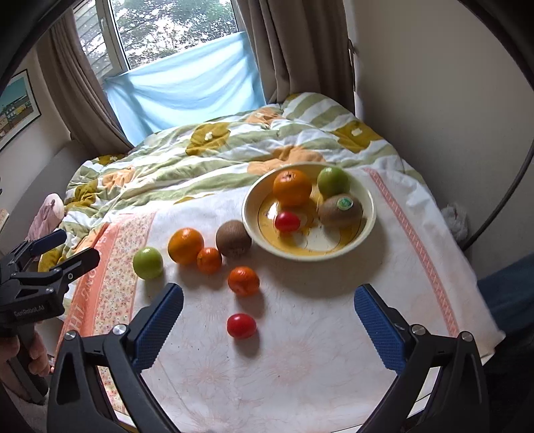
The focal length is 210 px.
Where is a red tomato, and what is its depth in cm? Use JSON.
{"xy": [286, 221], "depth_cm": 28.4}
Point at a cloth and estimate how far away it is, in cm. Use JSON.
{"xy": [300, 366], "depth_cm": 18.6}
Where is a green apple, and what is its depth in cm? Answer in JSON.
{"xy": [333, 181], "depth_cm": 29.0}
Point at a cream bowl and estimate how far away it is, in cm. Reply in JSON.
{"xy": [367, 213], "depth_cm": 27.2}
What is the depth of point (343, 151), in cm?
70.2
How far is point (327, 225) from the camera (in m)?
0.275
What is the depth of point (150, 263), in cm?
26.9
